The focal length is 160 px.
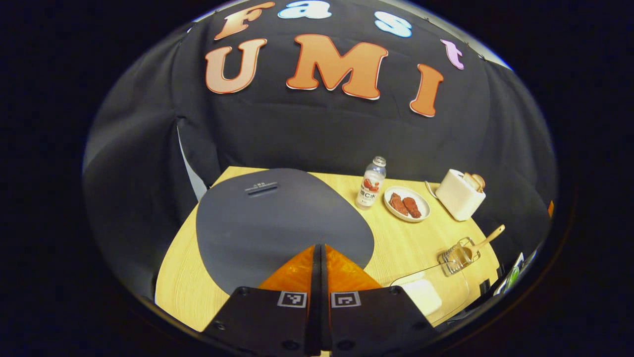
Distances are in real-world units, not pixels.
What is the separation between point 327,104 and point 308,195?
458mm

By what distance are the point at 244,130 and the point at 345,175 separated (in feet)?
1.68

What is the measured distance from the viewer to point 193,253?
0.874 ft

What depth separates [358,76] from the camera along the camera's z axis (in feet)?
1.45

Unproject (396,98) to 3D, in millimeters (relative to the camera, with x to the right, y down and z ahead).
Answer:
(317, -368, 490)

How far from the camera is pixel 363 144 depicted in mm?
626

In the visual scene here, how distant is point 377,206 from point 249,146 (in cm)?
59.2

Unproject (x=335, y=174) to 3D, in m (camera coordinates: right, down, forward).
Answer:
(0.084, -0.031, 0.728)

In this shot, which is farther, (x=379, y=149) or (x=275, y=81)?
(x=379, y=149)

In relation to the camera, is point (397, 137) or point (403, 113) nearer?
point (403, 113)

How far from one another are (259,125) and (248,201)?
50.1 centimetres

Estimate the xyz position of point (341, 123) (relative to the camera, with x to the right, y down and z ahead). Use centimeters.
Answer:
(9.5, -24.8, 57.2)

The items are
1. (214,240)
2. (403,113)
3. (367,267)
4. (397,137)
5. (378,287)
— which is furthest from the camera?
(397,137)

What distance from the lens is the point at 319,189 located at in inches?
9.34

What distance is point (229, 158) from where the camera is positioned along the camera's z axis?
714 millimetres

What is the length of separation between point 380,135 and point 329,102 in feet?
0.84

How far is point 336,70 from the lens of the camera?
0.43 m

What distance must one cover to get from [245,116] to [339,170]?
0.49 m

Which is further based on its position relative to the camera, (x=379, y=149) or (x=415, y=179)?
(x=415, y=179)

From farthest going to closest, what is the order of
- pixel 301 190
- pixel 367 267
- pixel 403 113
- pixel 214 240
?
pixel 403 113 → pixel 367 267 → pixel 301 190 → pixel 214 240

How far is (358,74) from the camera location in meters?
0.44

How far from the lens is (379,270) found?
0.29 metres

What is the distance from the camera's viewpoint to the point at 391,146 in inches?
24.78
